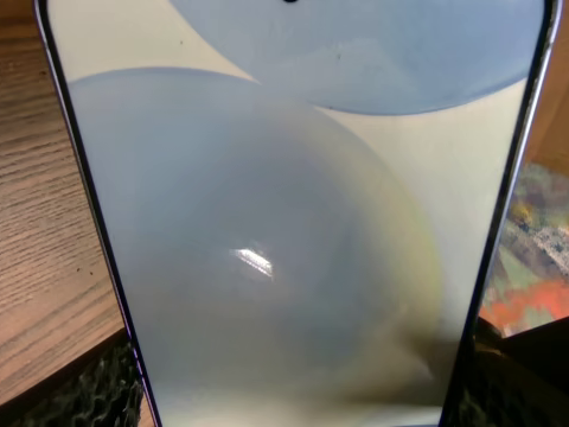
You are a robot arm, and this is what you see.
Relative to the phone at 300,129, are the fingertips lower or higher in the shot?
lower
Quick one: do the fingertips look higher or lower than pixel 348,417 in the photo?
higher
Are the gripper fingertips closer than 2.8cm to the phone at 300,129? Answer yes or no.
no
